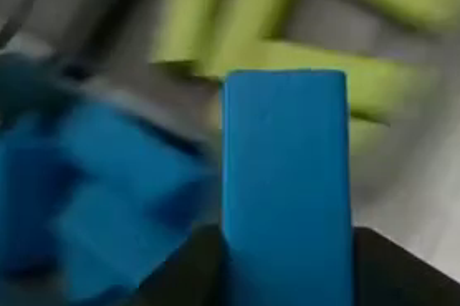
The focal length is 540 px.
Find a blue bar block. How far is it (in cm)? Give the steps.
Pixel: (22, 172)
Endpoints: (21, 136), (21, 270)
Apparent span = 270 - 136 = 134 px
Actual span ~ 6.4 cm
Depth = focal length * actual span / apparent span = 540 * 6.4 / 134 = 25.8 cm
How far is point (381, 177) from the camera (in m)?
0.232
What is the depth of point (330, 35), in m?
0.261
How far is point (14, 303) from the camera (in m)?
0.234
